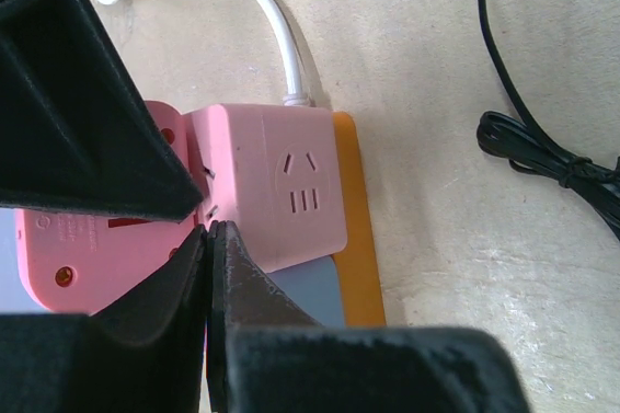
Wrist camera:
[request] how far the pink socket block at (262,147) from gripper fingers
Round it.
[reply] 4 cm
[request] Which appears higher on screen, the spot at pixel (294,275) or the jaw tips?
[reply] the jaw tips
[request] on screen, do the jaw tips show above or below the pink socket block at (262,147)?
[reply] below
